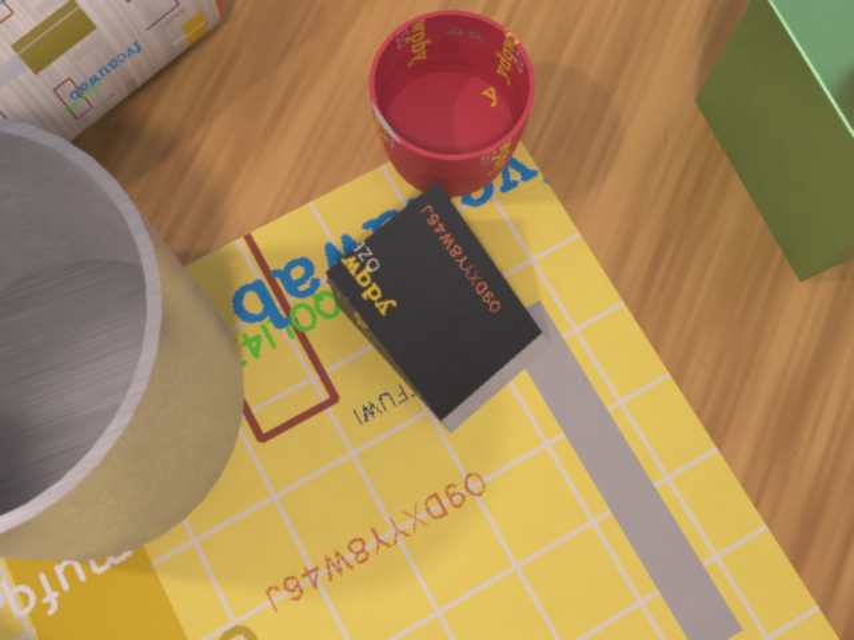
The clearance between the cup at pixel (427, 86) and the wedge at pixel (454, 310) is 0.5 cm.
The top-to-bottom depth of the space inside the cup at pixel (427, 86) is 2.8 cm.
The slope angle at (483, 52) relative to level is 85 deg.
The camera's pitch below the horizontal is 75 deg.
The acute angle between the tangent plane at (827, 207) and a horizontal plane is 90 deg.
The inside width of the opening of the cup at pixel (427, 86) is 4.4 cm.
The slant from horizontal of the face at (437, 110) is 0 deg.
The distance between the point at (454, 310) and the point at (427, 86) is 7.6 cm.
